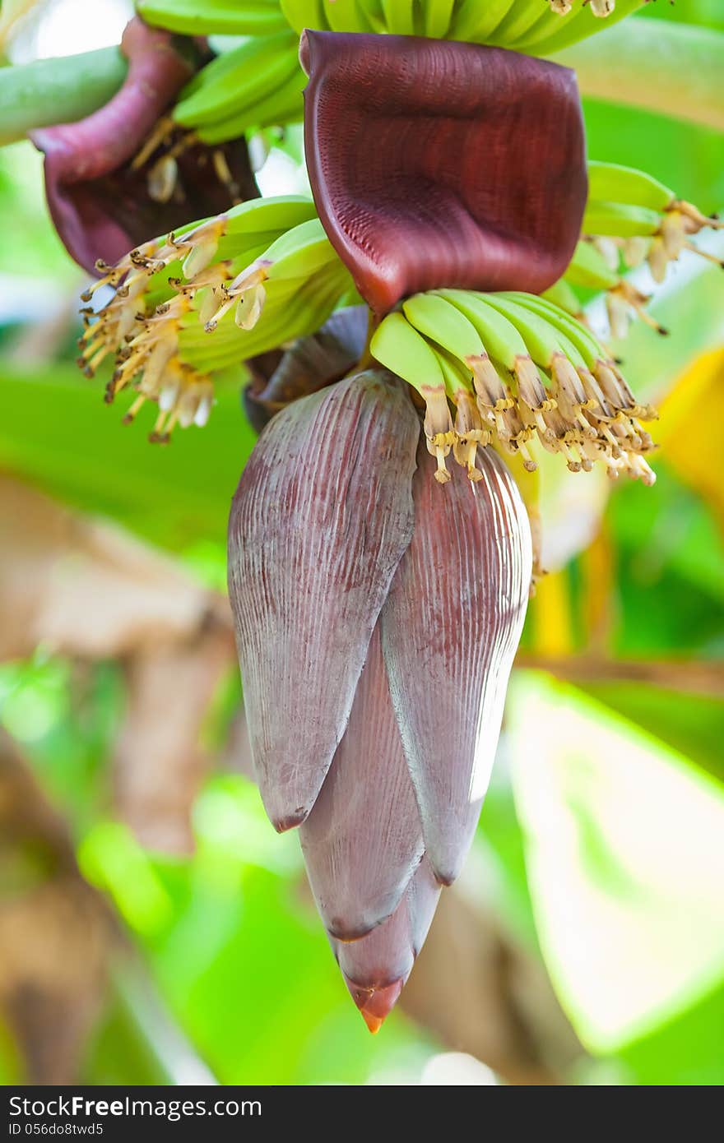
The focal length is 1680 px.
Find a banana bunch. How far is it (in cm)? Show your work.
Position in the image: (512, 383)
Endpoints: (380, 324), (650, 442)
Size in pixels = √((650 − 380)² + (442 − 324)²) = 295 px
Real size ≈ 10.7 cm
Depth = focal length × real size / size in pixels = 1680 × 10.7 / 295 = 60.9 cm
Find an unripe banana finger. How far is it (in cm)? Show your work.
Position in the image: (239, 81)
Endpoints: (178, 122), (295, 43)
Size in pixels = √((295 − 178)² + (122 − 43)²) = 141 px
Real size ≈ 6.0 cm
Depth = focal length × real size / size in pixels = 1680 × 6.0 / 141 = 71.5 cm
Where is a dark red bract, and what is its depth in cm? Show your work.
Position in the image: (443, 164)
Endpoints: (308, 85), (577, 237)
Size in pixels = √((577 − 308)² + (237 − 85)²) = 309 px
Real size ≈ 11.6 cm
Depth = focal length × real size / size in pixels = 1680 × 11.6 / 309 = 63.1 cm
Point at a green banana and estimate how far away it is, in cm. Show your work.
Position in the image: (421, 378)
Endpoints: (389, 314), (448, 479)
Size in pixels = √((448 − 389)² + (479 − 314)²) = 175 px
Real size ≈ 6.2 cm
Depth = focal length × real size / size in pixels = 1680 × 6.2 / 175 = 59.5 cm
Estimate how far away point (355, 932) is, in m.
0.580
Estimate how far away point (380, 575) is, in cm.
58.4
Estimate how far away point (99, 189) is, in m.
0.723
